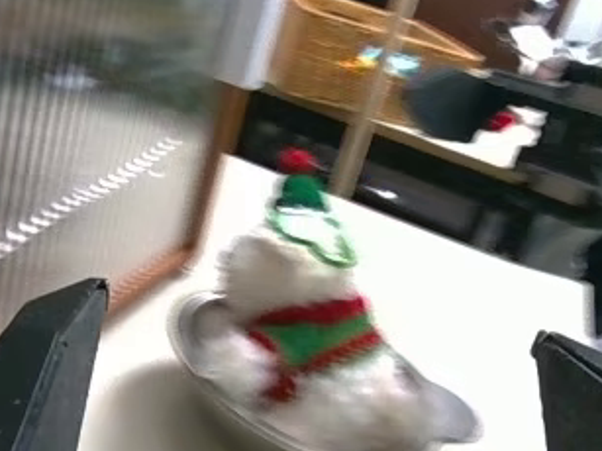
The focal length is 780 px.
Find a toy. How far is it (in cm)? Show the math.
Pixel: (304, 357)
Opposite edges: (207, 367), (362, 296)
Span in the image = sqrt((362 - 207)^2 + (367 - 296)^2) = 170 px
Real span: about 7.8 cm
Depth = focal length * real span / span in the image = 780 * 7.8 / 170 = 35.8 cm
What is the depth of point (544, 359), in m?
0.11
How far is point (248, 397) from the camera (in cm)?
34.1
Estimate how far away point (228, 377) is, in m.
0.34
